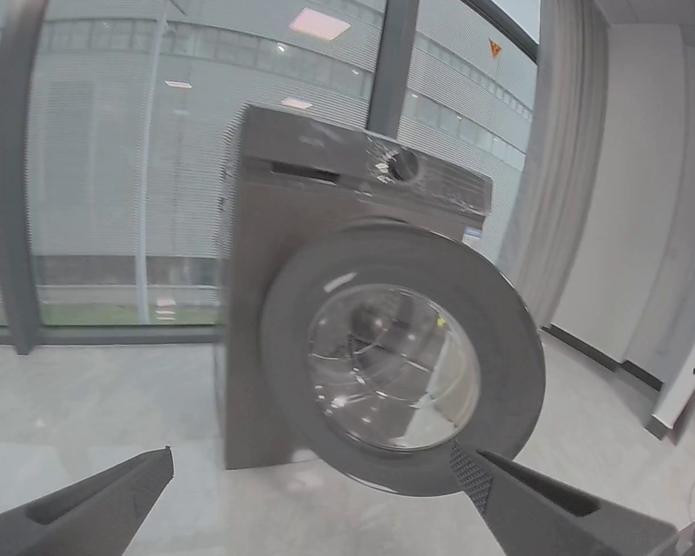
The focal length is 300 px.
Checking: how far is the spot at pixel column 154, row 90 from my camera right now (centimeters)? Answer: 83.7cm
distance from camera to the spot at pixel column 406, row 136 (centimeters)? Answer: 131.2cm
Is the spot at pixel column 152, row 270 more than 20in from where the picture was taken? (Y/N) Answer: Y
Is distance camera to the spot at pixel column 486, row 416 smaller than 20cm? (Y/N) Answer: N
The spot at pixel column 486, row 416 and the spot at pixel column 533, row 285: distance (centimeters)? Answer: 194.2cm
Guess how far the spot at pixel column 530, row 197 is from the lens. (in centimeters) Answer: 162.6cm
